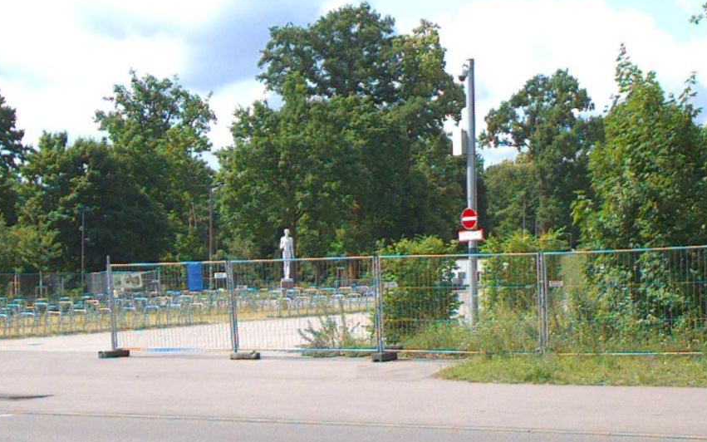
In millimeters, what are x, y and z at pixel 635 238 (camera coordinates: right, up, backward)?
(5337, -323, -25443)

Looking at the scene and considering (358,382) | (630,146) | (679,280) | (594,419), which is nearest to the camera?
(594,419)

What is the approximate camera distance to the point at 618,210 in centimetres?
2535

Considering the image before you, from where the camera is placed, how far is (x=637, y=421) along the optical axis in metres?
16.2

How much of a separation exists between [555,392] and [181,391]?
243 inches

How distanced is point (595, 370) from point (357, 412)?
5.77 m

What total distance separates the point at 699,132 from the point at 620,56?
2211 mm

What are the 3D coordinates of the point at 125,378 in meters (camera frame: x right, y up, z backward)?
(-4.12, -2.72, -24.23)

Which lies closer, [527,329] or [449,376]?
[449,376]

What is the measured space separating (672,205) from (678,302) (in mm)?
1753

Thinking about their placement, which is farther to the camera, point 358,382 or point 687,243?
point 687,243

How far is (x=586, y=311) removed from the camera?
2603cm

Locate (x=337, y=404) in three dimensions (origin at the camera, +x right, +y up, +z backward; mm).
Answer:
(-223, -2479, -18964)

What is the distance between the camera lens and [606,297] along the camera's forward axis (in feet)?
83.9

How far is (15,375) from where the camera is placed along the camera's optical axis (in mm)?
25831

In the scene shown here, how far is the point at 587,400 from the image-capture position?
59.8 feet

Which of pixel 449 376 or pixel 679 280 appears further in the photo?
pixel 679 280

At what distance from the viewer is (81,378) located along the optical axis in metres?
24.8

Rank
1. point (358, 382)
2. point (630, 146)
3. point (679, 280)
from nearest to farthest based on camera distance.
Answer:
point (358, 382) → point (679, 280) → point (630, 146)

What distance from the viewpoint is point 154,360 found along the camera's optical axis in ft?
92.8

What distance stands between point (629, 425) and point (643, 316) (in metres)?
9.05

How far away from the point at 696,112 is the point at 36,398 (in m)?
13.0

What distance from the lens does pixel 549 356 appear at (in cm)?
2198
